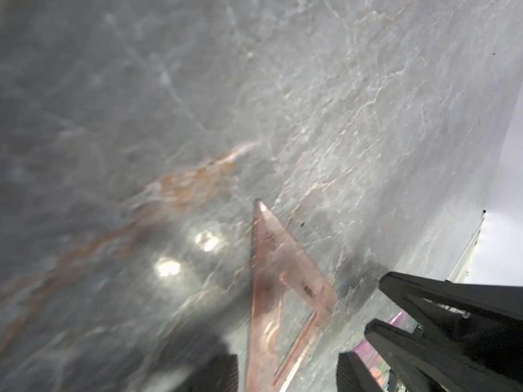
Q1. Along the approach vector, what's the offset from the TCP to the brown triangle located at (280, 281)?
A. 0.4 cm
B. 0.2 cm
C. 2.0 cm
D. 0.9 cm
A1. C.

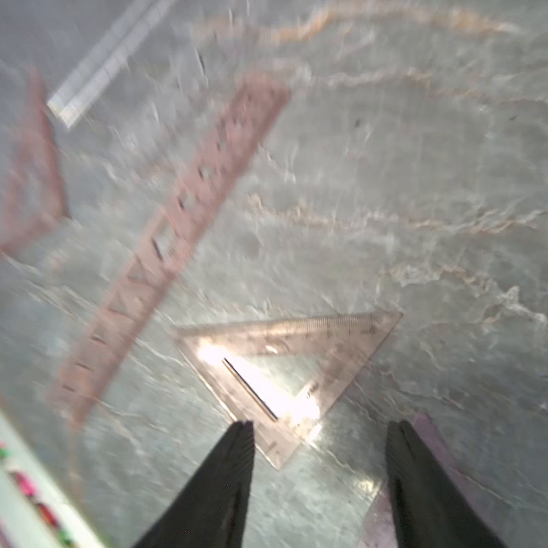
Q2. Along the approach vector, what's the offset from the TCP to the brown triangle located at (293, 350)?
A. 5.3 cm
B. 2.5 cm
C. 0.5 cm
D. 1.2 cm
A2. A.

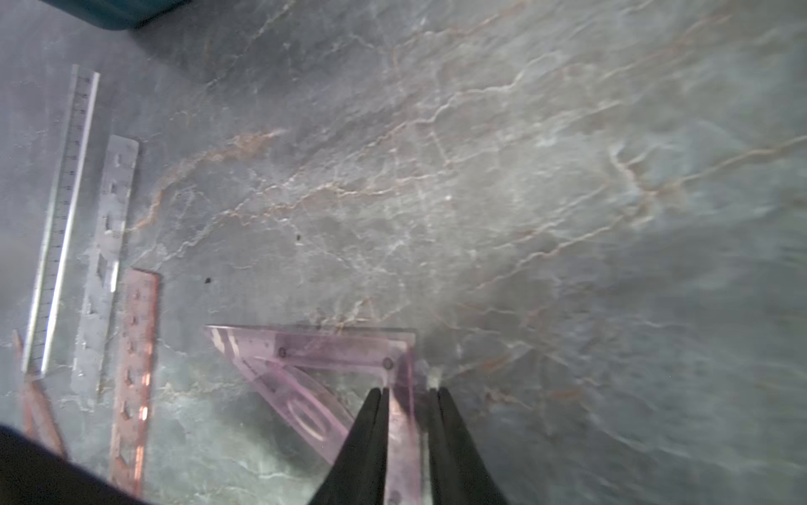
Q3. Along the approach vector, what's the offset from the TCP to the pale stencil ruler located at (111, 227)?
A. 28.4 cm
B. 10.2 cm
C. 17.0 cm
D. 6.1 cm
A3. B.

